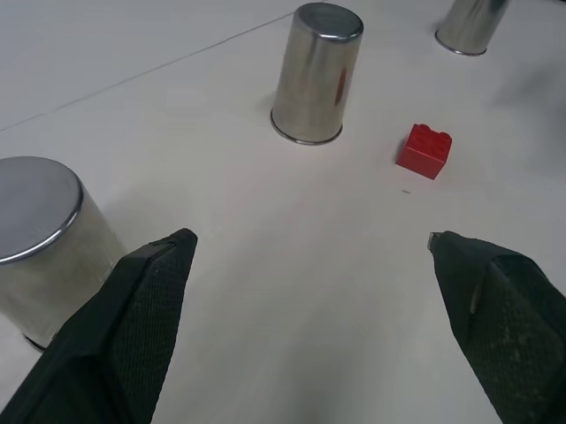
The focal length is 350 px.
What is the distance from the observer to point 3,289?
0.407 feet

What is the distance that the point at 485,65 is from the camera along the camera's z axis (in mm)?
372

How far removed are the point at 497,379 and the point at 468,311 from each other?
15 mm

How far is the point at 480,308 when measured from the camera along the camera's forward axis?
74mm

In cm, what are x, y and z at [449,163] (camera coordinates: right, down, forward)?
(13.0, -3.9, 27.0)

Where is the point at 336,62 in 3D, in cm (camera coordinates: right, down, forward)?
(3.5, -10.0, 22.9)

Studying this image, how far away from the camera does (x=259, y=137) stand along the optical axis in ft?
0.870

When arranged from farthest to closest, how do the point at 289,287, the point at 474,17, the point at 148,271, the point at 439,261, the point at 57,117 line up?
the point at 474,17 > the point at 57,117 > the point at 289,287 > the point at 439,261 > the point at 148,271

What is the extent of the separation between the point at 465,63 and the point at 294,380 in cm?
37.3

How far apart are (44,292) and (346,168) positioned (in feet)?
0.644

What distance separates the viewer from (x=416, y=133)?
259 mm

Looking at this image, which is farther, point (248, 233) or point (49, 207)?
point (248, 233)

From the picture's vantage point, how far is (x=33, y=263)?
0.121 m

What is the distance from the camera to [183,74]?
297 mm

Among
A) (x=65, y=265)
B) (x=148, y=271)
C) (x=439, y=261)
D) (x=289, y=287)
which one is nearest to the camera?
(x=148, y=271)

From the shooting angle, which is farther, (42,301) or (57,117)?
(57,117)

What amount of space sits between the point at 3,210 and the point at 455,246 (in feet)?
0.470

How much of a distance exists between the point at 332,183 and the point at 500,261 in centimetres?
17.9

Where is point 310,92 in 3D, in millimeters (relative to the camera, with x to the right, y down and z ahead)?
(20, -85, 245)

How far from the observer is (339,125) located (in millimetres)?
272

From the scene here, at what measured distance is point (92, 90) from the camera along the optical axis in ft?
0.895

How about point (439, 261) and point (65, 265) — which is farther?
point (65, 265)

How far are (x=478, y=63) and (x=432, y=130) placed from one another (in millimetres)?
181
